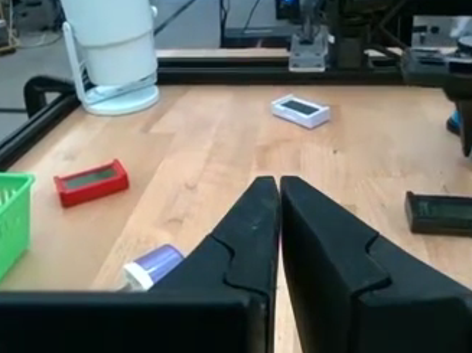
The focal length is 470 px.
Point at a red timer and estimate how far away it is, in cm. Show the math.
Position in the image: (84, 186)
Edge pixels: (58, 193), (126, 174)
Size in pixels = sqrt((126 - 58)**2 + (193 - 174)**2) = 71 px
Physical size ~ 6.1 cm
Depth = focal length * physical size / size in pixels = 470 * 6.1 / 71 = 40.4 cm
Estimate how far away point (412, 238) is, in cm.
35.0
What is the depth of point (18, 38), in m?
4.032
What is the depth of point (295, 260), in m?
0.087
